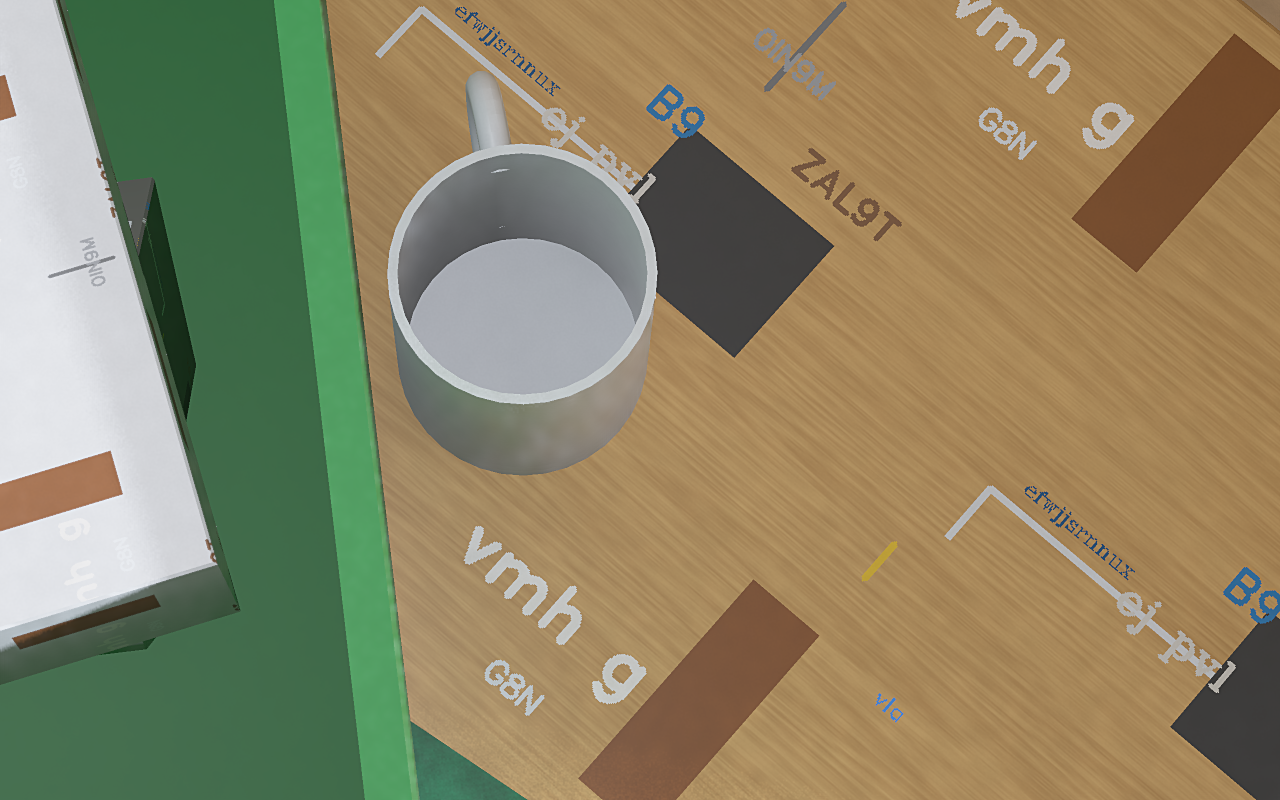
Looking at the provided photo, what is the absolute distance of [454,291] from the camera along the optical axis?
4.335ft

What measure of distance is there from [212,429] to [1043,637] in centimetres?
27.4

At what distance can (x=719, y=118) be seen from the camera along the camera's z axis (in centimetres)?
134.2

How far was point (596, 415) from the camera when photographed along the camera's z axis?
1.262 meters

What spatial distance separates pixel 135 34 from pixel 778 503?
0.858ft

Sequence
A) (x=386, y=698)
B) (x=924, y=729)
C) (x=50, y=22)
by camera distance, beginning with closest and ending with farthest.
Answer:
(x=386, y=698), (x=50, y=22), (x=924, y=729)

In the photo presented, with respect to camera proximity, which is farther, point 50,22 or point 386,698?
point 50,22

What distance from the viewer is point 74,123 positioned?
1.138 m

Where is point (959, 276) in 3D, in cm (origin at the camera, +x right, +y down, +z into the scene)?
(10.4, -4.0, 133.1)

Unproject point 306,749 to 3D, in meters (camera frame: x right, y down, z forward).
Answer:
(-0.105, 0.110, 1.285)

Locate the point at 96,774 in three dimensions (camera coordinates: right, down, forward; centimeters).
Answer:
(-17.1, 11.8, 128.1)

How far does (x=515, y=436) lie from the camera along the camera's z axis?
125.8 cm

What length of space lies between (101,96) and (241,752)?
0.222 metres

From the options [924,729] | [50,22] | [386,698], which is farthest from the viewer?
[924,729]

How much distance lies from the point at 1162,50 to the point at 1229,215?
60 millimetres

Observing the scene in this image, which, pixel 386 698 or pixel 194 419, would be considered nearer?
pixel 386 698

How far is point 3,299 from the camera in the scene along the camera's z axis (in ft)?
3.683

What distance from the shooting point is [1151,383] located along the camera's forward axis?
4.346ft

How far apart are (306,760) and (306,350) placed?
13.3cm

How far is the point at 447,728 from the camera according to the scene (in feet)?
4.239

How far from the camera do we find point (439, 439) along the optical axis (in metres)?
1.306

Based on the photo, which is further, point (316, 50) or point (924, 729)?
point (924, 729)

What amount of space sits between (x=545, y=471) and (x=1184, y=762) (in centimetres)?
22.4
